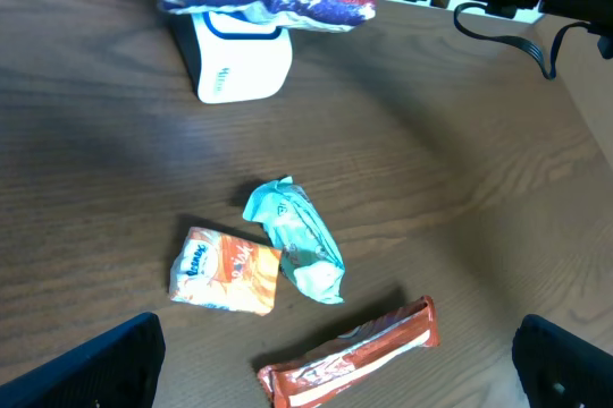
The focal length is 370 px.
In the wrist image, what vertical offset does the white barcode scanner at x=236, y=51 have from the end effector's pointing axis?

5.2 centimetres up

depth from camera for the white barcode scanner at x=236, y=51

31.3 centimetres

Give the straight-line distance between the orange packet at x=224, y=273 and the tool tip.

19.3 centimetres

does the tool need to go right to center on the white barcode scanner at x=236, y=51
Return a boolean.

false

